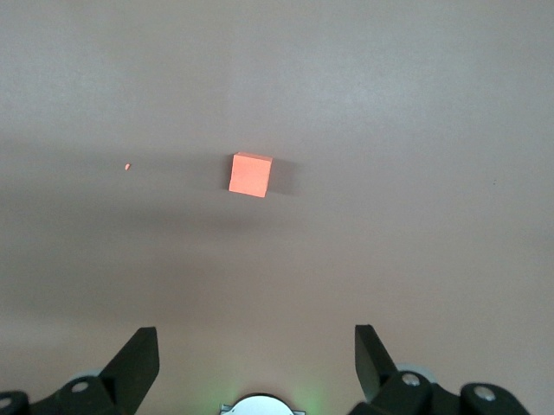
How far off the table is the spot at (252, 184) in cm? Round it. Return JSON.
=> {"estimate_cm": 6}
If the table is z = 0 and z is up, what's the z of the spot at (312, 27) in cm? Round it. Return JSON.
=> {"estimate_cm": 0}
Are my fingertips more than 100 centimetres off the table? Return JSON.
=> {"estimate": false}
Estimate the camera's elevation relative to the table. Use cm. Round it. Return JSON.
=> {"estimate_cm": 60}
